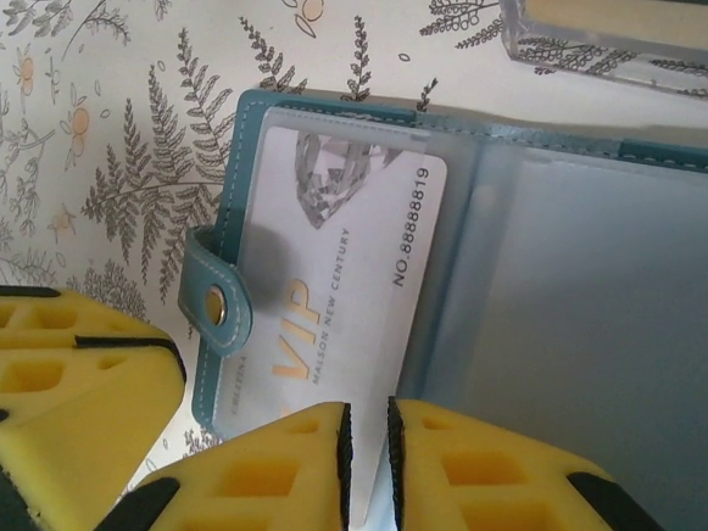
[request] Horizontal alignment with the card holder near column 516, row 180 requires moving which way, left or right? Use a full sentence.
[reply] Relative to the end effector, the card holder near column 516, row 180 falls on the right.
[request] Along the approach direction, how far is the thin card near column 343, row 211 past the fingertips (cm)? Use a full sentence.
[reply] The along-axis distance from the fingertips to the thin card near column 343, row 211 works out to 3.2cm.
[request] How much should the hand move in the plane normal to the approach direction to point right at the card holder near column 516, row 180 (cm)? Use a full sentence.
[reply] The in-plane displacement from the gripper axis to the card holder near column 516, row 180 amounts to 2.7cm right and 4.5cm up.
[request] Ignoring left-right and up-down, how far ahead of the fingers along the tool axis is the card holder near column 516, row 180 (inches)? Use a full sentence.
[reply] The axial distance from the jaws to the card holder near column 516, row 180 is 0.6in.
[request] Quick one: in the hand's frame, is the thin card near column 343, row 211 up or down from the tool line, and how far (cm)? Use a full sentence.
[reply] For the arm to point straight at the thin card near column 343, row 211, its up/down shift in gripper coordinates is 3.2cm up.
